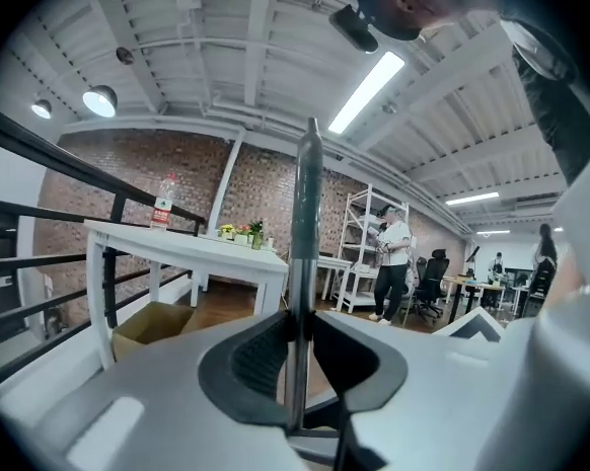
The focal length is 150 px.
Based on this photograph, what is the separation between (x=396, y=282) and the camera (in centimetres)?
164.0

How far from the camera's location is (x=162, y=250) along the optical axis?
0.374 m

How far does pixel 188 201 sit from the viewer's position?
1967 millimetres

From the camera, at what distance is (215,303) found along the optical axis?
1466 millimetres

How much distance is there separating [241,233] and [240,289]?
1.049 m

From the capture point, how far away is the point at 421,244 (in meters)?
3.159

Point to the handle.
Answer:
(306, 217)

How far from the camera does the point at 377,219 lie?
2081 millimetres

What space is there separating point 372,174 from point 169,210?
10.669 feet

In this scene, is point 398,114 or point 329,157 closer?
point 398,114

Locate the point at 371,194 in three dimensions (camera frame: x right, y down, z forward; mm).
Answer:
(1113, -599, 2057)

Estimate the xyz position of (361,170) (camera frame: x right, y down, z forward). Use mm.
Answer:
(1283, -1271, 2714)

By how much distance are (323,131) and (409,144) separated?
1.502m

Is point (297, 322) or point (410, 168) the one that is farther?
point (410, 168)

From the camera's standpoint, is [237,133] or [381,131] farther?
[237,133]

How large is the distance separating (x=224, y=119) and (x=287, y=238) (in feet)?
7.246

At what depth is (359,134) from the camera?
2076 mm

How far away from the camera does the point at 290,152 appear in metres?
2.367
